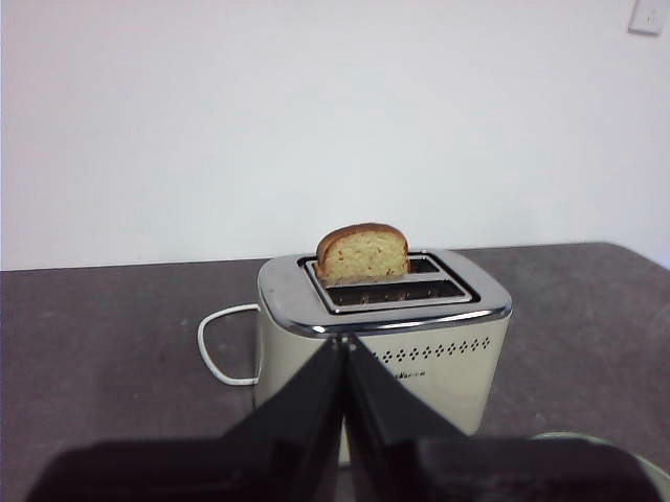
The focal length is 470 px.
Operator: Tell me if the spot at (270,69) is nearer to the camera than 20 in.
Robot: nope
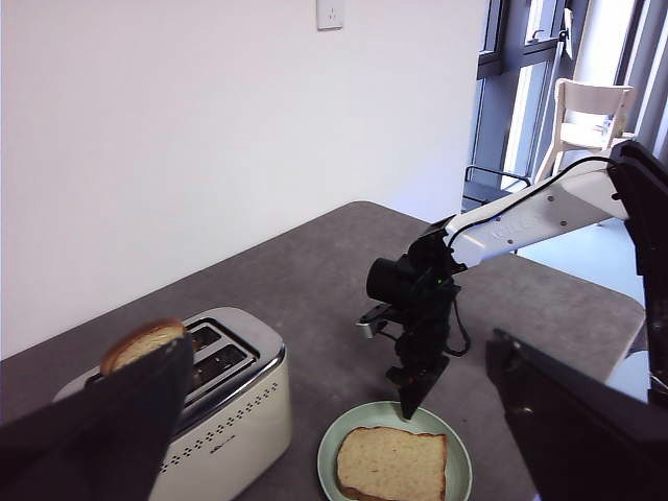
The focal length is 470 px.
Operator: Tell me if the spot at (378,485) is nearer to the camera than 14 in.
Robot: nope
